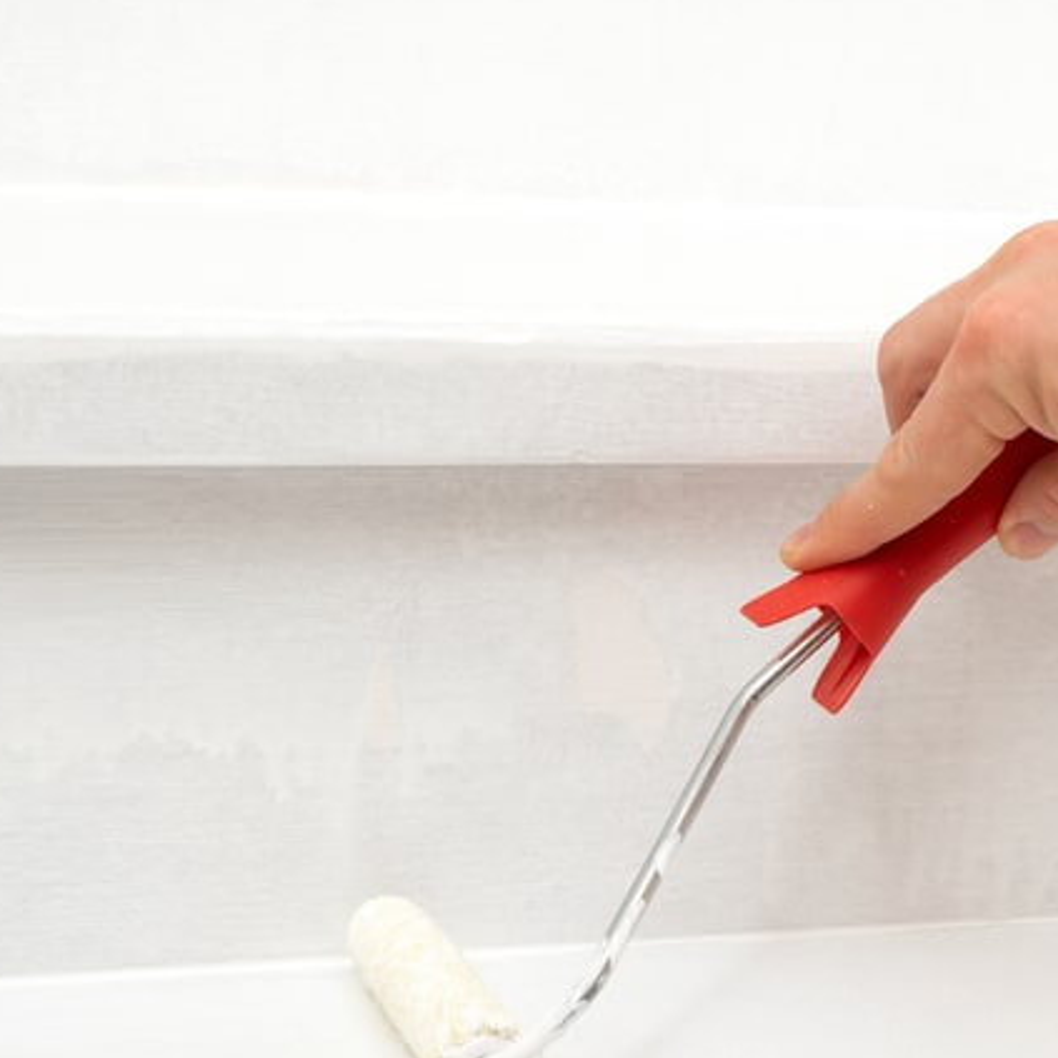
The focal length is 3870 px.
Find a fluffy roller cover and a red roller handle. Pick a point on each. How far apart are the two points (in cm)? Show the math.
Fluffy roller cover: at (431, 999), depth ≈ 96.4 cm
Red roller handle: at (896, 574), depth ≈ 98.2 cm
Difference across the image ≈ 15.7 cm
Depth difference = 98.2 − 96.4 = 1.8 cm
Distance = √(difference across the image² + depth difference²) = √(15.7² + 1.8²) = 15.8 cm
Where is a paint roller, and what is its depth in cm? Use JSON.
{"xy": [844, 624], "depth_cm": 98.2}
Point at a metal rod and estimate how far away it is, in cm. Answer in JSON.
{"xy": [659, 854], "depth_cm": 100.5}
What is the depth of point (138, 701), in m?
1.01
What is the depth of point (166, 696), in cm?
100.9
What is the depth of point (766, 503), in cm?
104.3
